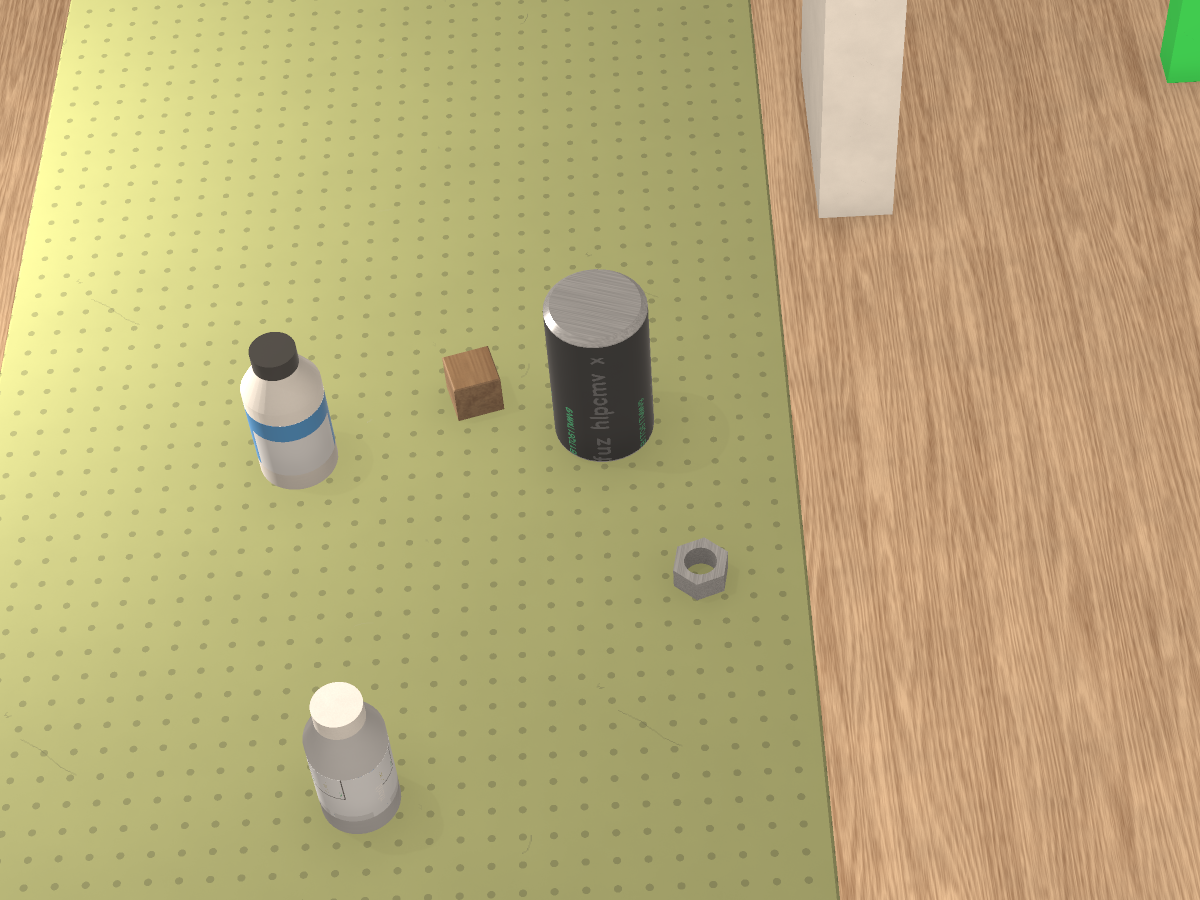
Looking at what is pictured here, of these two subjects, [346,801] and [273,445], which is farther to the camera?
[273,445]

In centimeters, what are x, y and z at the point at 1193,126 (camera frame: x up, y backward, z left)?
(38.0, -266.2, -69.7)

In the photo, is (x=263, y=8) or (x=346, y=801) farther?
(x=263, y=8)

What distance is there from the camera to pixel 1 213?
8.777 ft

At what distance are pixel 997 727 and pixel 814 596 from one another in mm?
229

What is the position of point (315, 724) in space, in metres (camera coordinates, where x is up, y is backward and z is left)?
(-0.153, -1.261, 0.158)

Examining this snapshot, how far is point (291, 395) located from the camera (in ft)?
4.692

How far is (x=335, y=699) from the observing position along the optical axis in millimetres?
1264

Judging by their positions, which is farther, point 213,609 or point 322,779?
point 213,609

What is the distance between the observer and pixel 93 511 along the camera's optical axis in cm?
148.9

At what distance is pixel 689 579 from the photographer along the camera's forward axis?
4.622ft

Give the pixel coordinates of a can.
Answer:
[599, 364]

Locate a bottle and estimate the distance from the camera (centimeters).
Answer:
(288, 414), 143.3 centimeters

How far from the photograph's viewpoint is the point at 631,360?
4.662 feet

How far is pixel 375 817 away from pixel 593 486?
28.0 centimetres

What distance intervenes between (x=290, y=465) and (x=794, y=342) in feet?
3.611

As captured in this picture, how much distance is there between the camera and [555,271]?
63.13 inches

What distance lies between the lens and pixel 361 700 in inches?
49.73

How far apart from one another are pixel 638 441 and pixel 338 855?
343mm
